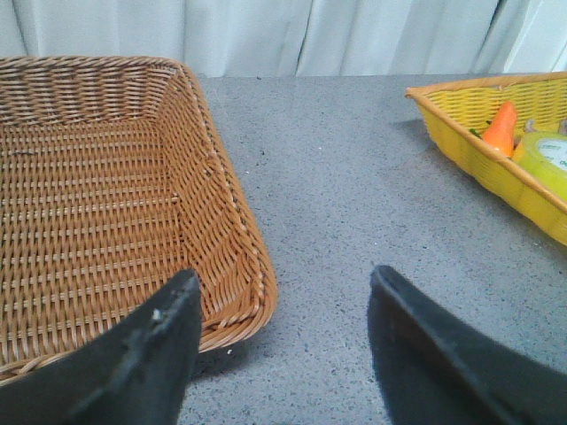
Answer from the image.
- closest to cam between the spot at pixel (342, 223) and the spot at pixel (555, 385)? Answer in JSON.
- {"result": "spot at pixel (555, 385)"}
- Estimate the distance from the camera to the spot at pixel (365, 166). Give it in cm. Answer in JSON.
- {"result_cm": 49.2}
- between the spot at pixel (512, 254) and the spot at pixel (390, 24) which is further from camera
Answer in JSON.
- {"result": "spot at pixel (390, 24)"}
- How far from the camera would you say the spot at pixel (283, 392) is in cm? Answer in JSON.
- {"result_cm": 27.6}
